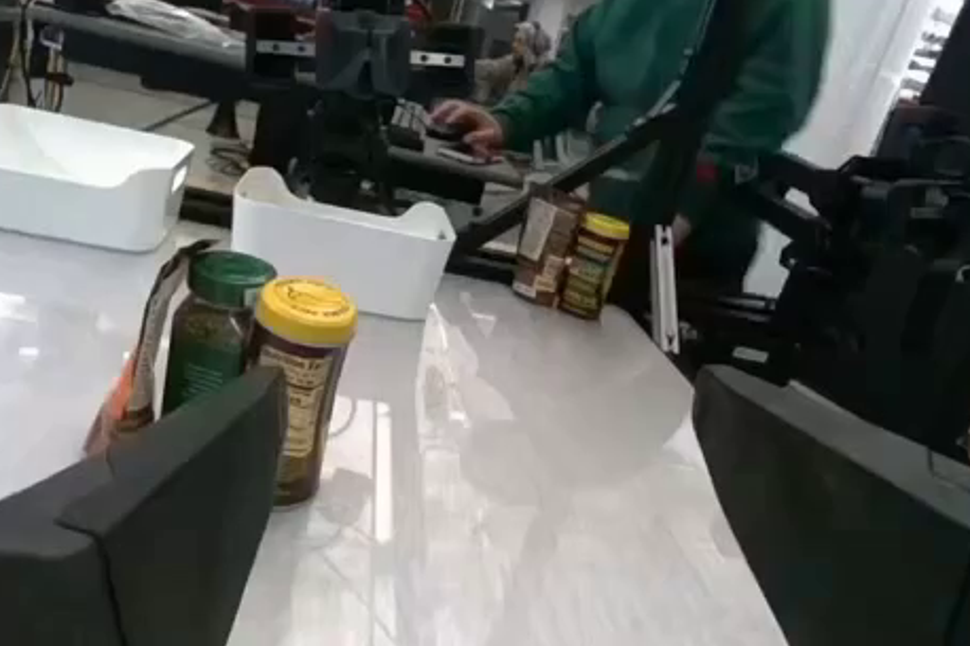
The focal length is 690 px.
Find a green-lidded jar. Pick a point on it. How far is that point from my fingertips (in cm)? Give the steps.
Where the fingertips would meet: pixel (495, 393), depth ≈ 11.0 cm
Green-lidded jar: pixel (229, 276), depth ≈ 34.2 cm
Forward = object depth − fingertip depth = 34.2 − 11.0 = 23.2 cm
Right of the fingertips ≈ -11.1 cm
Down from the fingertips ≈ -1.8 cm
Total distance = √(forward² + right² + down²) = √(23.2² + (-11.1)² + (-1.8)²) = 25.8 cm
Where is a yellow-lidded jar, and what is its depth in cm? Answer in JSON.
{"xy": [306, 310], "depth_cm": 31.8}
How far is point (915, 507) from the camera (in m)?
0.064
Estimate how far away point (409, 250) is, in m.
0.590
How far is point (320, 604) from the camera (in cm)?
29.7
